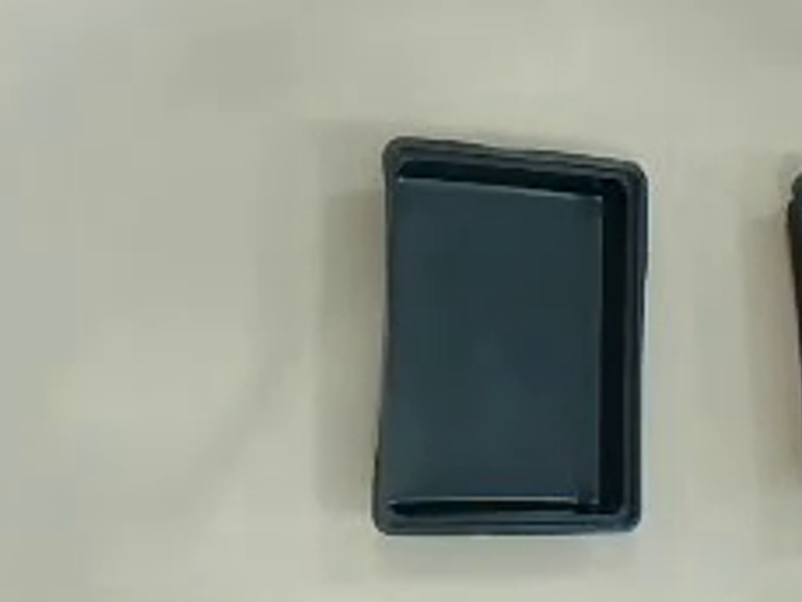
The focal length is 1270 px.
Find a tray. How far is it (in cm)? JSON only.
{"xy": [516, 246], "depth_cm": 64.3}
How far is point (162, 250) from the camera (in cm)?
57.5
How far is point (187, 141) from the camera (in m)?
0.577
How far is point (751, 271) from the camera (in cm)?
69.8
